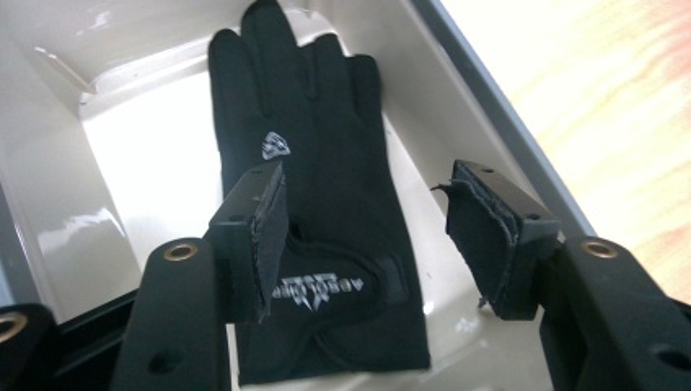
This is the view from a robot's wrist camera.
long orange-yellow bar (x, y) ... not in this picture
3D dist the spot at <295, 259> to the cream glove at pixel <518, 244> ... not visible
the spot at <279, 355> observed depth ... 17 centimetres
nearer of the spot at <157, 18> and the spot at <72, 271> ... the spot at <72, 271>
